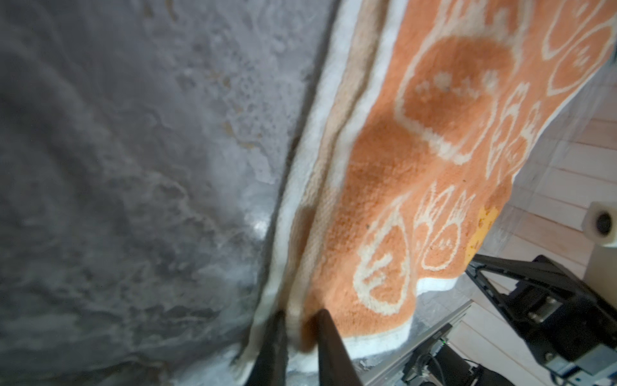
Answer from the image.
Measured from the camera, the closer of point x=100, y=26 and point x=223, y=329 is point x=100, y=26.
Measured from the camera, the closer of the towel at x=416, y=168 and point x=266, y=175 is point x=266, y=175.
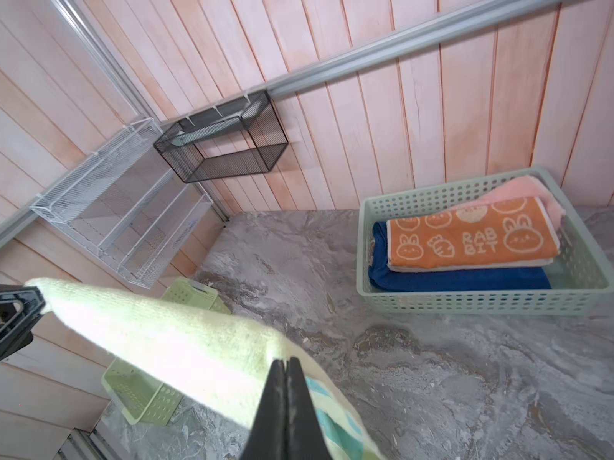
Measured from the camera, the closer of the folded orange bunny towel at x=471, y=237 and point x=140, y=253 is the folded orange bunny towel at x=471, y=237.
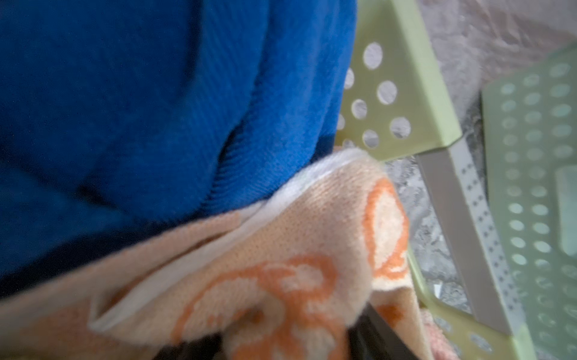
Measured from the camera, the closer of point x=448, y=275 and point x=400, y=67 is point x=400, y=67.
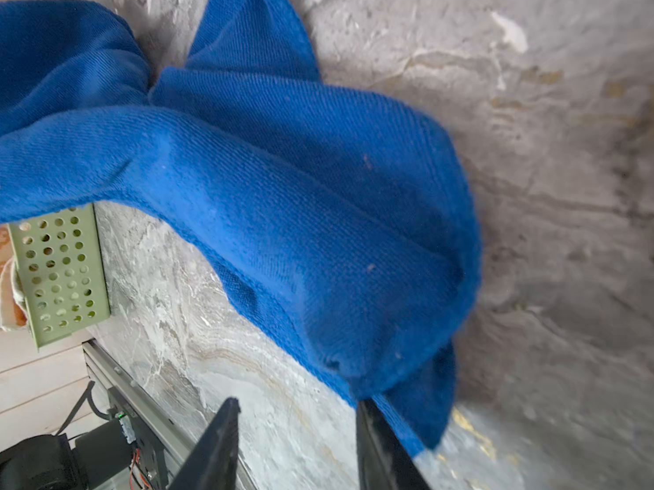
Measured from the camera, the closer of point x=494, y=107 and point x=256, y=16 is point x=494, y=107.
